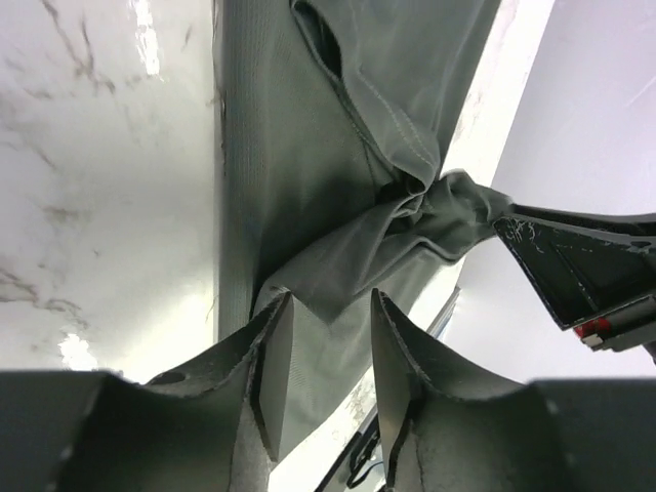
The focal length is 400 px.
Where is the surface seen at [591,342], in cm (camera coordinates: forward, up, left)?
(23.9, -5.7, -15.5)

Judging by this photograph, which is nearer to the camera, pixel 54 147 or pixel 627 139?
pixel 54 147

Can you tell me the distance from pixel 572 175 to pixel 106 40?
0.66 m

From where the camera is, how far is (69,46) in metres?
0.08

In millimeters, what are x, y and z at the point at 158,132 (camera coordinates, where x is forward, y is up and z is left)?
(107, 31, 47)

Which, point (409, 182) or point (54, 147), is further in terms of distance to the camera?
point (409, 182)

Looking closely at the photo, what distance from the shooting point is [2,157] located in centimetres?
8.0

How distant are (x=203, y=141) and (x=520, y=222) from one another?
20.9 cm

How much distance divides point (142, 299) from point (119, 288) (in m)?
0.01

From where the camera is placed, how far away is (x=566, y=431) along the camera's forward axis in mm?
31

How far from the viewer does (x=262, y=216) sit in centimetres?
15.4

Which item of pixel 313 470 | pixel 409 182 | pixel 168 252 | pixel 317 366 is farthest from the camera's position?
pixel 313 470

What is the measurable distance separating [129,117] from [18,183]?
2.9cm

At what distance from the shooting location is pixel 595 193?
59.6 centimetres

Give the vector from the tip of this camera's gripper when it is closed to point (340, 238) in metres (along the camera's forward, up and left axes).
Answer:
(0.034, 0.023, -0.005)

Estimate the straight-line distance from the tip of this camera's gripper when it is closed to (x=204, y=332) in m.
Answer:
0.05

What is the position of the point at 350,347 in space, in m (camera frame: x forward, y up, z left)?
(0.272, -0.068, -0.011)

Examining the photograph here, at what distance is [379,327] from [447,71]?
19.0cm

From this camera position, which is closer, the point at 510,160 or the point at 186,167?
the point at 186,167

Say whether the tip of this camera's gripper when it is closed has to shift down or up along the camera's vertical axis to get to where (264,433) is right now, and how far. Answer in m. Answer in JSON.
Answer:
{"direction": "down", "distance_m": 0.022}

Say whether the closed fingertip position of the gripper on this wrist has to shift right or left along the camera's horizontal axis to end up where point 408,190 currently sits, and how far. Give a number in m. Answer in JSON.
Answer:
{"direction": "right", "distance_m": 0.044}

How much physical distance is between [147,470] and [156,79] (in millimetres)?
92

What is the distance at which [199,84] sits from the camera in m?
0.11

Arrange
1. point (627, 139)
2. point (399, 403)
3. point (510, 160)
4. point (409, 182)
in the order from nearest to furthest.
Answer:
point (399, 403) → point (409, 182) → point (627, 139) → point (510, 160)

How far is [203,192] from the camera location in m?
0.13

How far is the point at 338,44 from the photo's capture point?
146 mm

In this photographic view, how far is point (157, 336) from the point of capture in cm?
13.9
